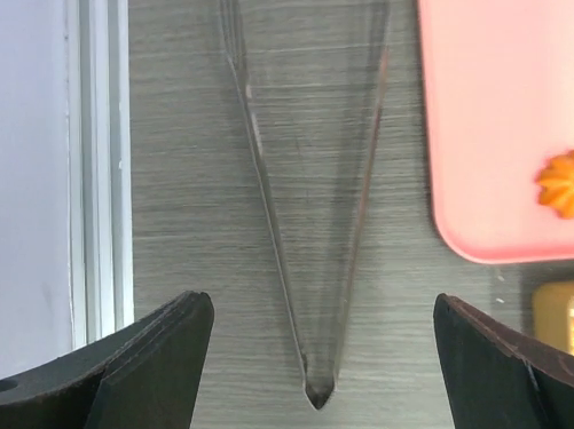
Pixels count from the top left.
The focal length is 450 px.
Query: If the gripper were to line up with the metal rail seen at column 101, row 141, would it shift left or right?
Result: left
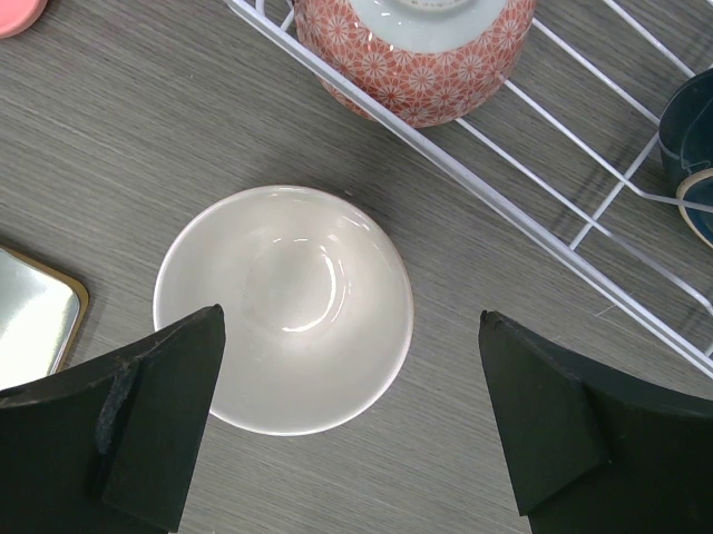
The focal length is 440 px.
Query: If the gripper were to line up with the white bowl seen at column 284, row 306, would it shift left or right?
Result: left
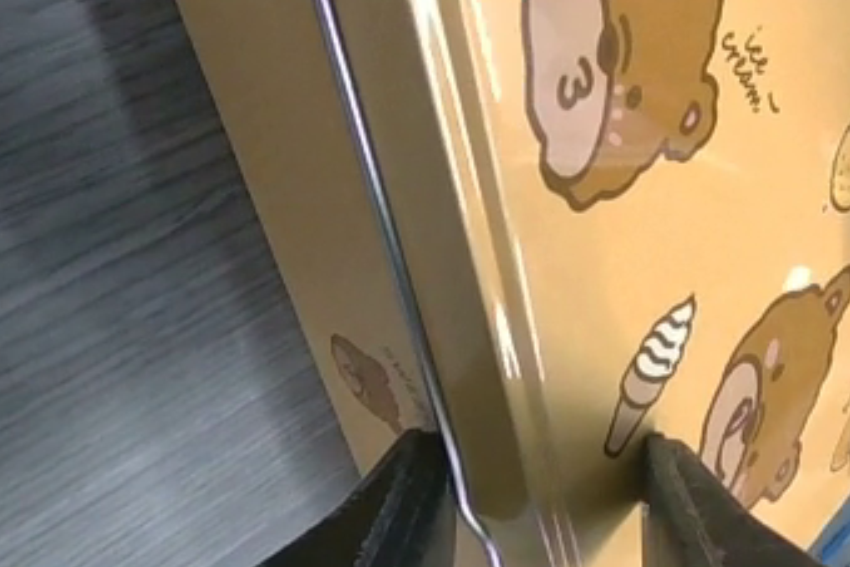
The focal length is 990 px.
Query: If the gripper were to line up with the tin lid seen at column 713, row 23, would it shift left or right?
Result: right
